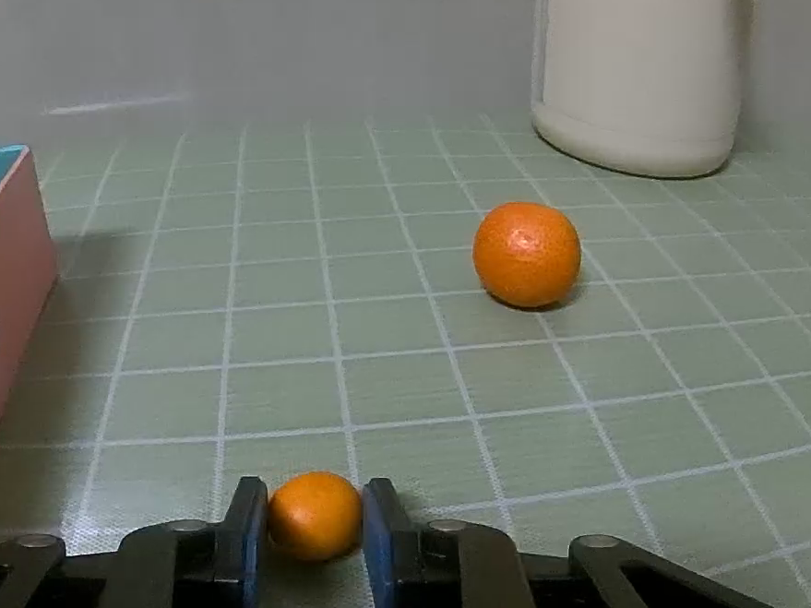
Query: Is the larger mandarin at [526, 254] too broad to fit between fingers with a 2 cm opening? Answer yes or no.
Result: yes
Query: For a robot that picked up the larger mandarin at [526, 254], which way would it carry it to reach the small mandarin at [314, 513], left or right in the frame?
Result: left
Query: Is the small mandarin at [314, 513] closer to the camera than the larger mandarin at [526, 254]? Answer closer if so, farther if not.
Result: closer
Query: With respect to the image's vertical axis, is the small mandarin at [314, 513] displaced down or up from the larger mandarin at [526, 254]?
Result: down
